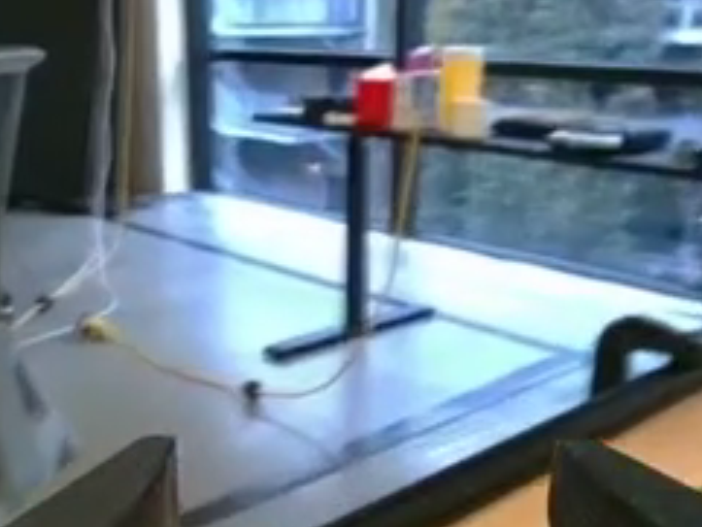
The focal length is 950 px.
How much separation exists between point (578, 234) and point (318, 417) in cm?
152.0

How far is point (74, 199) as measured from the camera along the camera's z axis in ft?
14.070

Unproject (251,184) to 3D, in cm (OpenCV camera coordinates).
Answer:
(-50.1, -38.4, 468.9)

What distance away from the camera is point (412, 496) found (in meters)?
0.472

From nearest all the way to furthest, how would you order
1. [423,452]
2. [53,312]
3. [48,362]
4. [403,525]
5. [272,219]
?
[403,525] < [423,452] < [48,362] < [53,312] < [272,219]

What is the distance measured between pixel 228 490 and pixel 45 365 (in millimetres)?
958

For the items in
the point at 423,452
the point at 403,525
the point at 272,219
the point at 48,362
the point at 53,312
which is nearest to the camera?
the point at 403,525

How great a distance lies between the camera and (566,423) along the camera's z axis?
1.854 feet

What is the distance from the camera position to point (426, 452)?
7.563 feet

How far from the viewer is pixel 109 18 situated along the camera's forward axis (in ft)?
13.711

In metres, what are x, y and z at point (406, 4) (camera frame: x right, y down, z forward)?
(0.218, -1.069, 4.005)

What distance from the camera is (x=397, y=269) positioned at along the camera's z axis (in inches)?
149.90

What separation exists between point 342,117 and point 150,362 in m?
0.932

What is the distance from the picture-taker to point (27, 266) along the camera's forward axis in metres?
3.780

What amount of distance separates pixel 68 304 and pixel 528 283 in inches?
67.12

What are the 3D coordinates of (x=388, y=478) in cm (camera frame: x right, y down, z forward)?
(8.3, 49.8, 216.0)

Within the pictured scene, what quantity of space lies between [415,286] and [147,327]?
1.037 m

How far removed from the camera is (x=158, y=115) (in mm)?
4701

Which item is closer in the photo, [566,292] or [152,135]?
[566,292]

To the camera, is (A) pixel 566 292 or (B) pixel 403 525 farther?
(A) pixel 566 292

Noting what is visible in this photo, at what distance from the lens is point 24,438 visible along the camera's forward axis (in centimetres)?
129.4

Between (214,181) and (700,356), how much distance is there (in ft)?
14.156

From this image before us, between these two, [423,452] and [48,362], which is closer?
[423,452]
